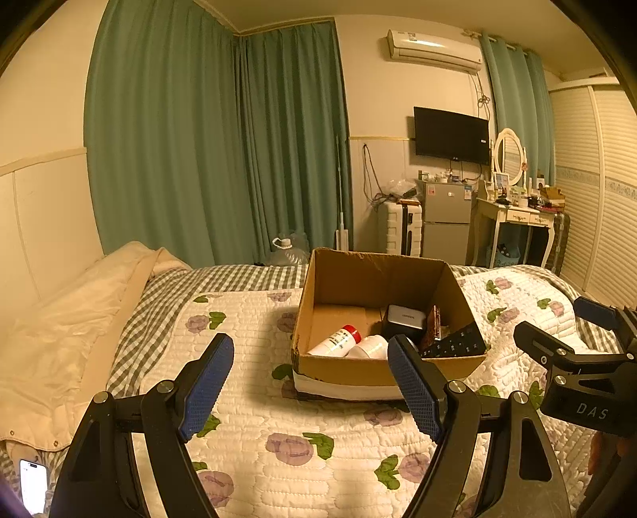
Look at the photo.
So how far away from us is the open cardboard box in this picture?
Approx. 15.0 inches
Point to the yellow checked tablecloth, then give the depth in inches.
I can't find the yellow checked tablecloth in this picture.
Does this frame include the small fridge? (yes/no)
Yes
Estimate the distance from the camera to the spot at pixel [252, 138].
Approx. 75.8 inches
